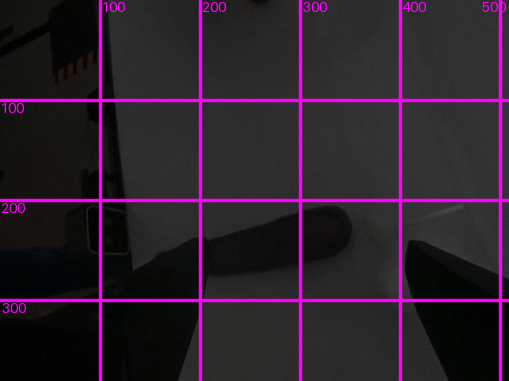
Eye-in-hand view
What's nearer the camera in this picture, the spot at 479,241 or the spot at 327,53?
the spot at 479,241
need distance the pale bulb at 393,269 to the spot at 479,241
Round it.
around 2 inches
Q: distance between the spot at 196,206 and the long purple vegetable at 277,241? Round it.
around 4 inches
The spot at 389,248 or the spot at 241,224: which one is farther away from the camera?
the spot at 241,224
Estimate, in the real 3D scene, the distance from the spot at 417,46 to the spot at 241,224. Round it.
around 8 inches
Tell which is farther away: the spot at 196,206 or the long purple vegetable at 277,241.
the spot at 196,206
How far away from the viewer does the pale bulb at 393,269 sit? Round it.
around 9 inches
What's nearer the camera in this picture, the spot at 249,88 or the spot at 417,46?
the spot at 417,46
